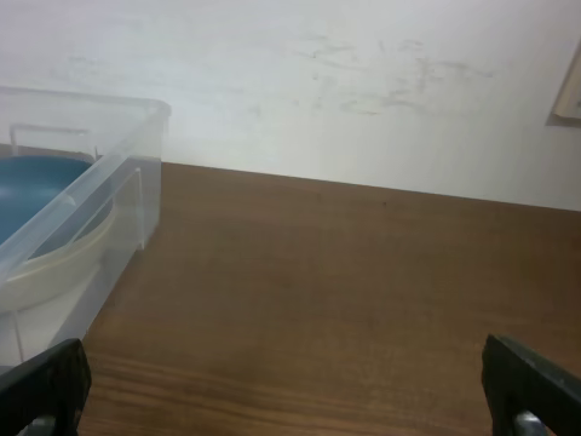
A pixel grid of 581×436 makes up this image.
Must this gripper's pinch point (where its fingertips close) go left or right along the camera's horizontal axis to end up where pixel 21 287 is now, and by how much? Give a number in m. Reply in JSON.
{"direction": "left", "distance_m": 0.161}

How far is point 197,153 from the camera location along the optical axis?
2.048ft

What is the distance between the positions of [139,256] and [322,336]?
206 millimetres

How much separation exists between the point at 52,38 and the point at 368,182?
0.517m

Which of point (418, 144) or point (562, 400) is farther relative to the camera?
point (418, 144)

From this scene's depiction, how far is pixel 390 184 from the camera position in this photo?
62.9 cm

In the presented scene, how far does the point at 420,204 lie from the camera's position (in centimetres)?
58.4

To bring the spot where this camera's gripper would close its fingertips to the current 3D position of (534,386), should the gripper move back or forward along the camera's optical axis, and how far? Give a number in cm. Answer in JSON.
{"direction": "back", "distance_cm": 1.8}

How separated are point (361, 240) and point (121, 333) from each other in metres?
0.286

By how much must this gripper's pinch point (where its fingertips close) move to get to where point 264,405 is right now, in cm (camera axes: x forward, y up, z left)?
(17.7, -9.6, 1.4)

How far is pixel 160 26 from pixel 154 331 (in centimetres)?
42.6

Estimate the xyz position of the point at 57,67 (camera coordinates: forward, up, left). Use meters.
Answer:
(0.571, 0.226, 0.349)

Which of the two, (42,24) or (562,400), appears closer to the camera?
(562,400)

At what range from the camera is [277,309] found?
356 mm

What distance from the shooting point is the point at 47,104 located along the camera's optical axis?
41.6 cm

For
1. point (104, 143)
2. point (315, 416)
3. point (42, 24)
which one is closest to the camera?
point (315, 416)

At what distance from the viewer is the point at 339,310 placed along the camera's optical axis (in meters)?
0.365

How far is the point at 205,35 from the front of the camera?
53.9cm

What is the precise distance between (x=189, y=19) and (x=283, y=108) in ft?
0.579

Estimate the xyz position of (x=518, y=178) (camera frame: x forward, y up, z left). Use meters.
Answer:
(0.610, 0.060, -0.349)

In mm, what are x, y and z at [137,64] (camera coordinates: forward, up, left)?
(563, 224, 224)

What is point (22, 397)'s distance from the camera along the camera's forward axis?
2.76 inches

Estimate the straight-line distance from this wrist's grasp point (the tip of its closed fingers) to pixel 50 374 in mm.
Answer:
48

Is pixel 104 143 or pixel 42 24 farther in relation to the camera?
pixel 42 24

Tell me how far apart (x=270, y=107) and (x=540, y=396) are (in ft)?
1.804

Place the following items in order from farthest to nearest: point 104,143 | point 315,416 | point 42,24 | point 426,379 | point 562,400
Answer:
point 42,24 → point 104,143 → point 426,379 → point 315,416 → point 562,400

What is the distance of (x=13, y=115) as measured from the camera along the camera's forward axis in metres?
0.423
